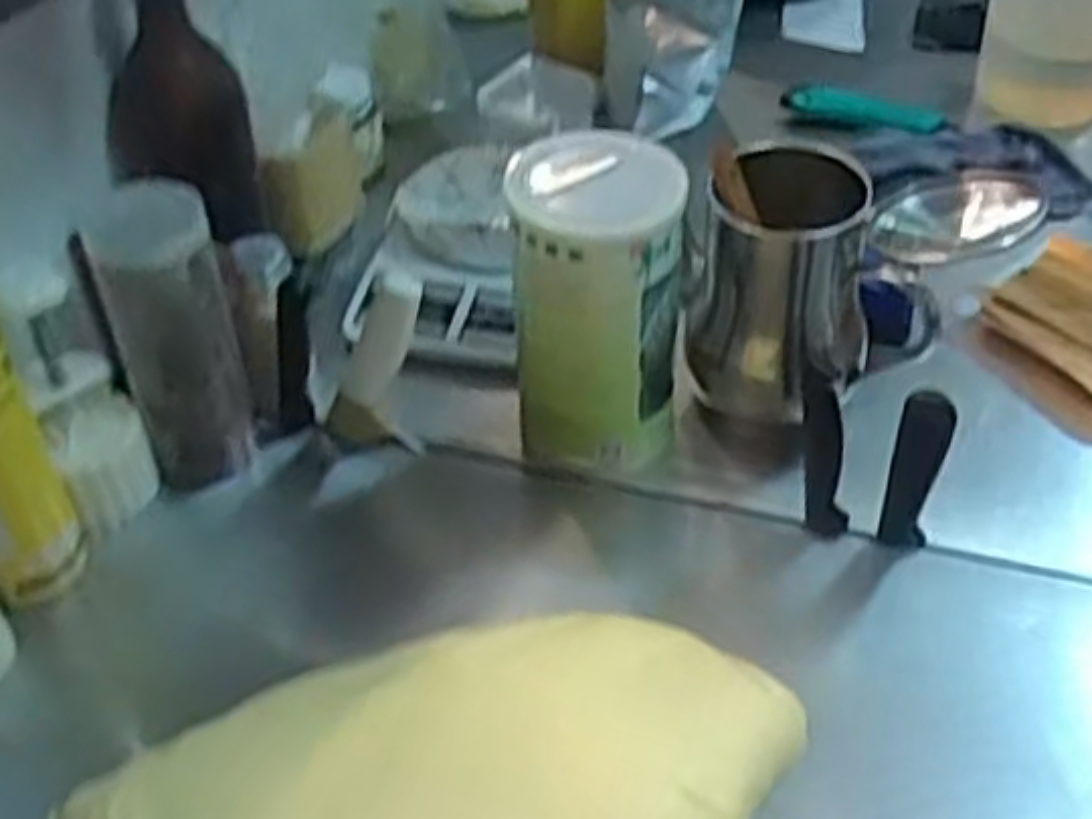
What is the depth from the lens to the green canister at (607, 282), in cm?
81.8
